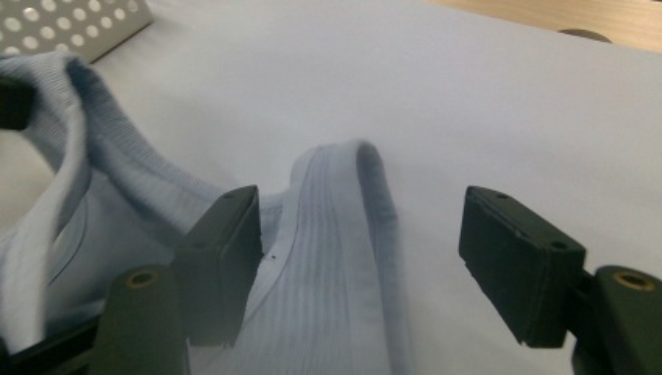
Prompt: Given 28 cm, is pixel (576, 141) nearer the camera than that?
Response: yes

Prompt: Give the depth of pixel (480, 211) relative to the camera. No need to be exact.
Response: 9 cm

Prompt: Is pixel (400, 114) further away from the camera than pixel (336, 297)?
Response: yes

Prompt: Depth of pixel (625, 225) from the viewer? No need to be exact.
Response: 17 cm

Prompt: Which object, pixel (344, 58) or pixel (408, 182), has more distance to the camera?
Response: pixel (344, 58)

